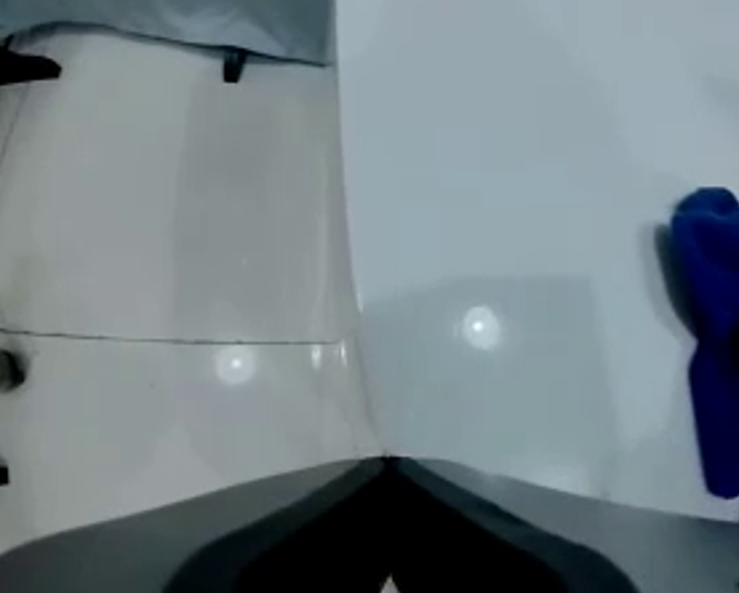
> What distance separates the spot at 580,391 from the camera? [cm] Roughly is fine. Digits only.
14
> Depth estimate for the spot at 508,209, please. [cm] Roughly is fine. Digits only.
15
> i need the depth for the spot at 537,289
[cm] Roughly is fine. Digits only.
14
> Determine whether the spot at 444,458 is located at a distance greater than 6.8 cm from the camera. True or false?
True.
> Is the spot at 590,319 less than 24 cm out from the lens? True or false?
True.
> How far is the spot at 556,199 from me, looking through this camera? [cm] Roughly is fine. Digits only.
15
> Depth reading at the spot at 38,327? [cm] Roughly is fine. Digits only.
54
